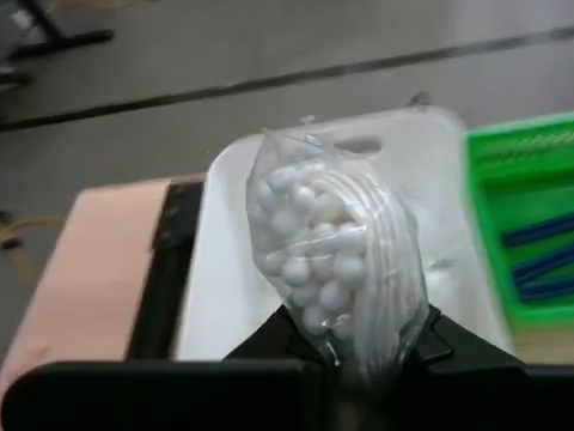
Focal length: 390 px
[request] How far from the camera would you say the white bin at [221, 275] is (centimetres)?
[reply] 21.4 cm
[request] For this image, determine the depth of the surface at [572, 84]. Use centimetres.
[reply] 135.5 cm
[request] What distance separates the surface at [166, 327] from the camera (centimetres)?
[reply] 24.3 cm
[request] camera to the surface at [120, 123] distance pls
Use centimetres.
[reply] 195.0 cm
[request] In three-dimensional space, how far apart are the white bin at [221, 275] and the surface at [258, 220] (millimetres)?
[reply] 142 mm
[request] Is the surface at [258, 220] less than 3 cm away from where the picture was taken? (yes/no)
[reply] no
